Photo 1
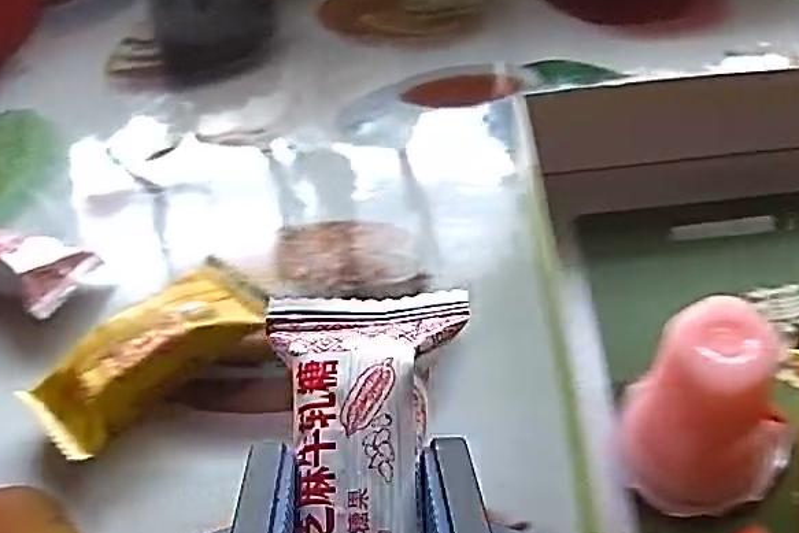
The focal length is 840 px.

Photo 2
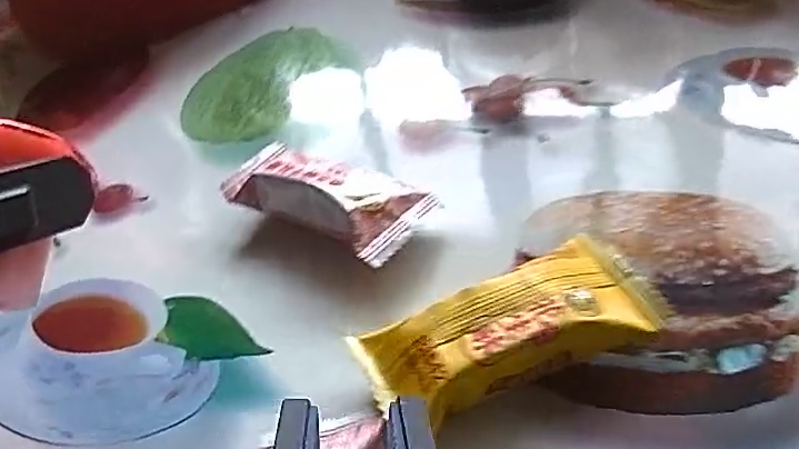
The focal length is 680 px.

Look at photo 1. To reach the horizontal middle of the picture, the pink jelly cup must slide left.
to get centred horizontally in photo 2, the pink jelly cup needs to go right.
